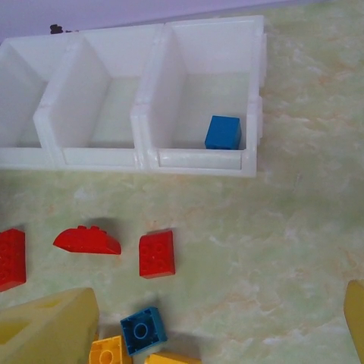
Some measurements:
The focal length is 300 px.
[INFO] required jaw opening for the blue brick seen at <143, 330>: 3.6 cm
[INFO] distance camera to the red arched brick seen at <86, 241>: 30.6 cm
